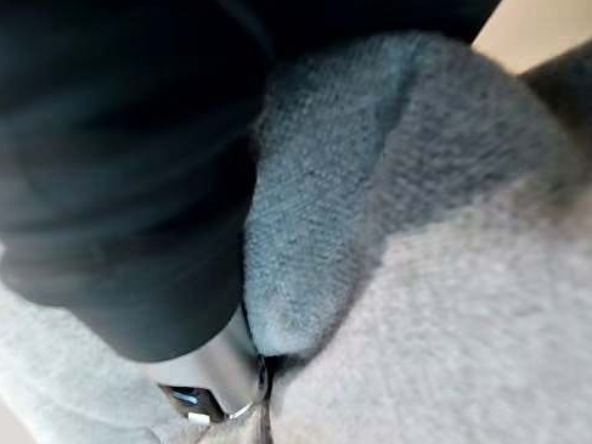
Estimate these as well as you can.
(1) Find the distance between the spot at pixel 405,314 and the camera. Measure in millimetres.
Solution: 81 millimeters
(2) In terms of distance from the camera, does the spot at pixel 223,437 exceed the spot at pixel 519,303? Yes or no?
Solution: Yes
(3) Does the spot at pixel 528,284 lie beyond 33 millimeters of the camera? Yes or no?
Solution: Yes
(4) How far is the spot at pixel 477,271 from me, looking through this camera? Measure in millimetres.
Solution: 73 millimeters
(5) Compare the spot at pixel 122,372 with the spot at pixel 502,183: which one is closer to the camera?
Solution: The spot at pixel 502,183
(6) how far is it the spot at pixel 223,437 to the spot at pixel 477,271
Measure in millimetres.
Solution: 79 millimeters
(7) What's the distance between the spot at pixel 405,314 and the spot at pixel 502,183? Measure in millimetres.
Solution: 33 millimeters
